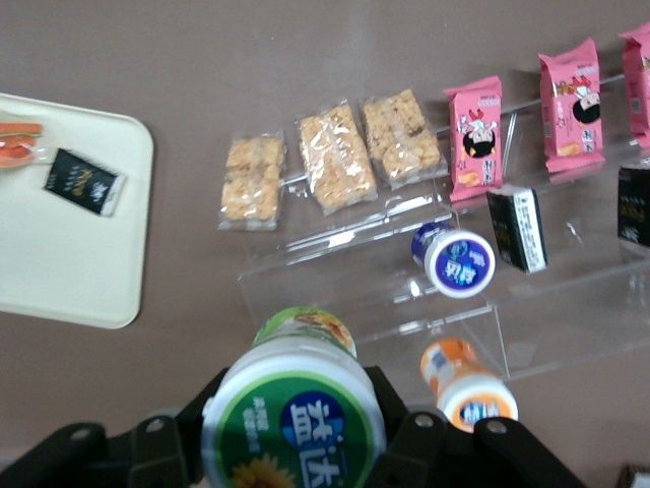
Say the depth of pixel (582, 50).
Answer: around 39.7 cm
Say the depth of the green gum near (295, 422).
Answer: around 11.3 cm
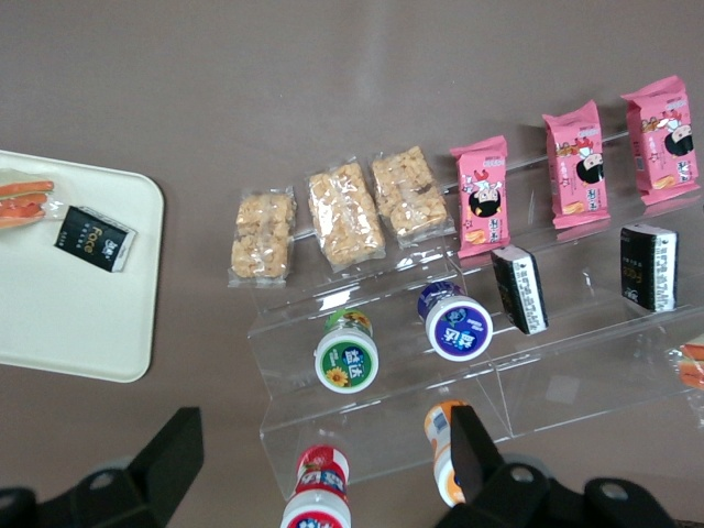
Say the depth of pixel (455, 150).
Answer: around 44.9 cm
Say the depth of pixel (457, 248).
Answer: around 51.0 cm
